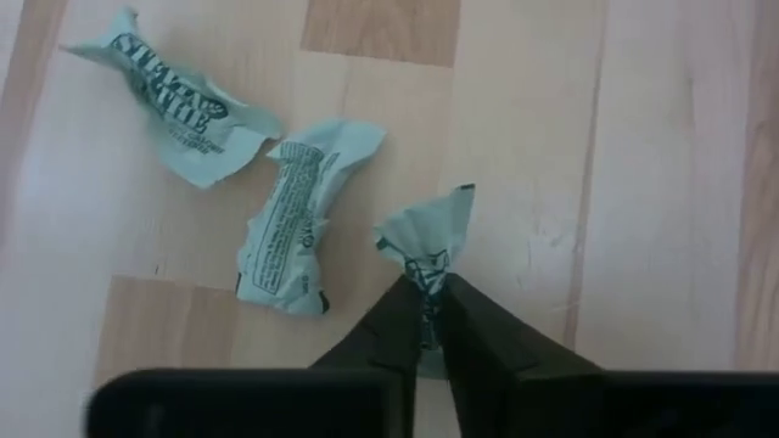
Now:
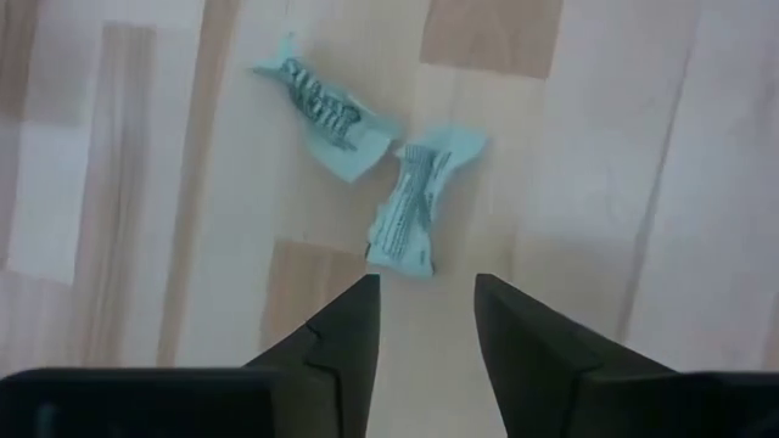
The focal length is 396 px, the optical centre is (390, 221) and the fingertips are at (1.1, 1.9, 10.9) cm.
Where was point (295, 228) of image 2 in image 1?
[141, 261]
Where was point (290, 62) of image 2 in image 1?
[124, 38]
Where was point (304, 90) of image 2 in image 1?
[144, 73]
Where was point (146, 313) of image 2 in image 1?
out of view
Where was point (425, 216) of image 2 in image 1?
[306, 232]
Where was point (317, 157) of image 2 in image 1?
[165, 163]
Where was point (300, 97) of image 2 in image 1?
[144, 85]
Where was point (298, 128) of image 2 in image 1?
[143, 124]
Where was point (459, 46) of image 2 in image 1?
[348, 34]
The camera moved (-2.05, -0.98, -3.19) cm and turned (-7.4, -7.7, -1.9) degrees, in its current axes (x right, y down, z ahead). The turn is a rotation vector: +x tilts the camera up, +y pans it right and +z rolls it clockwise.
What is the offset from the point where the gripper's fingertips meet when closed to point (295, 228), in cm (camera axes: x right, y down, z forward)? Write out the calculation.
Same point in image 1: (141, 261)
Lens distortion: small
With the camera's turn undone = (141, 261) rotated by (7.4, 7.7, 1.9) degrees = (210, 202)
Parallax in x = 210 − 295 = -85 px
Pixels from centre = 210 − 390 = -180 px
Depth = (focal length × move right − pixels from centre × move ahead) / parallax = (396 × (-2.05) − (-180) × (-3.19)) / (-85) = (-811.8 − 574.2) / (-85) = -1386 / (-85) = 16.3 cm
Right of the camera = (x − centre x) × depth / focal length = (295 − 390) × 16.3 / 396 = -3.9 cm
Down from the camera = (y − centre y) × depth / focal length = (228 − 221) × 16.3 / 396 = 0.3 cm
From the fingertips = (right, down, depth) − fingertips = (-3.9, 0.3, 16.3) − (1.1, 1.9, 10.9) = (-5.0, -1.6, 5.4) cm
Between the fingers? no
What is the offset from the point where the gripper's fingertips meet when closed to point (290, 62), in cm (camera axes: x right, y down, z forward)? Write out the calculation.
Same point in image 1: (124, 38)
Lens distortion: small
With the camera's turn undone = (124, 38) rotated by (7.4, 7.7, 1.9) degrees = (187, -19)
Parallax in x = 187 − 290 = -103 px
Pixels from centre = 187 − 390 = -203 px
Depth = (focal length × move right − pixels from centre × move ahead) / parallax = (396 × (-2.05) − (-203) × (-3.19)) / (-103) = (-811.8 − 647.57) / (-103) = -1459.37 / (-103) = 14.2 cm
Right of the camera = (x − centre x) × depth / focal length = (290 − 390) × 14.2 / 396 = -3.6 cm
Down from the camera = (y − centre y) × depth / focal length = (62 − 221) × 14.2 / 396 = -5.7 cm
From the fingertips = (right, down, depth) − fingertips = (-3.6, -5.7, 14.2) − (1.1, 1.9, 10.9) = (-4.7, -7.6, 3.3) cm
Between the fingers? no
